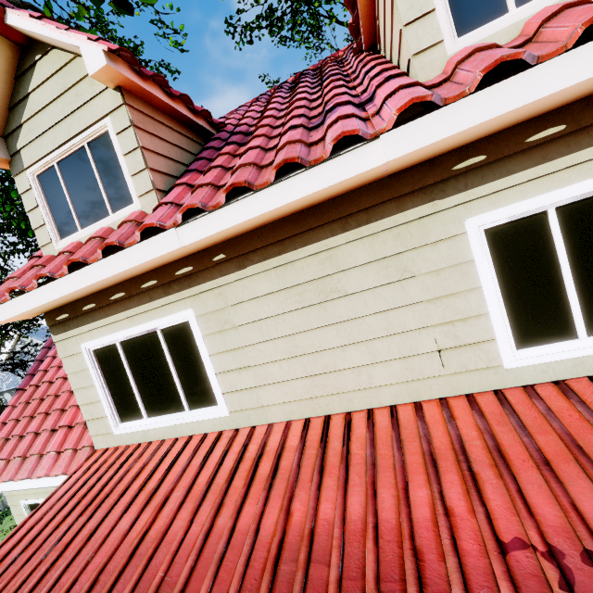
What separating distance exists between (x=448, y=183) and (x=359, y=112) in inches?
40.3

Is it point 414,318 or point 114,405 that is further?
point 114,405

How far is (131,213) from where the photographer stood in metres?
3.51

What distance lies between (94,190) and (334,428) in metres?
4.06

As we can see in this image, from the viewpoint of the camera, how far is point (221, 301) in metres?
3.43

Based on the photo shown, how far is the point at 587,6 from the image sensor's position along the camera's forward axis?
1.85 m

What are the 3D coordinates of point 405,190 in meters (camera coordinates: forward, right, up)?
(2.69, 0.99, 0.96)

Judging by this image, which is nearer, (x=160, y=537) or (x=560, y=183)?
(x=560, y=183)

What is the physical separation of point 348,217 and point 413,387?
5.95 ft

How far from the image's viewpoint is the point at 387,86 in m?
2.59

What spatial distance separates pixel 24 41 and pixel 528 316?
634cm

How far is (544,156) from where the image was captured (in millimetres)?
2371

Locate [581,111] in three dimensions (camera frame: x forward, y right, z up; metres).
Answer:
(2.26, 2.17, 1.41)

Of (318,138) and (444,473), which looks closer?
(444,473)

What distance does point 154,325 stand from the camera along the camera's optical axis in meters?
3.77

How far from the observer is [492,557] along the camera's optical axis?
1.67 metres

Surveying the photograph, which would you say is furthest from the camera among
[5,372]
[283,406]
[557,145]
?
[5,372]

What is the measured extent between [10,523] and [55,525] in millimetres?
12500

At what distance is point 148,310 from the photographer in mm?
3779

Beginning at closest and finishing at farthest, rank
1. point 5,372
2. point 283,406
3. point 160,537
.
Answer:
point 160,537 → point 283,406 → point 5,372

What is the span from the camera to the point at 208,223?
9.15ft

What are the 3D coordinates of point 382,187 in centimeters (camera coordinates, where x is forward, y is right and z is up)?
(275, 79, 101)

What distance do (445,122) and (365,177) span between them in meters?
0.66
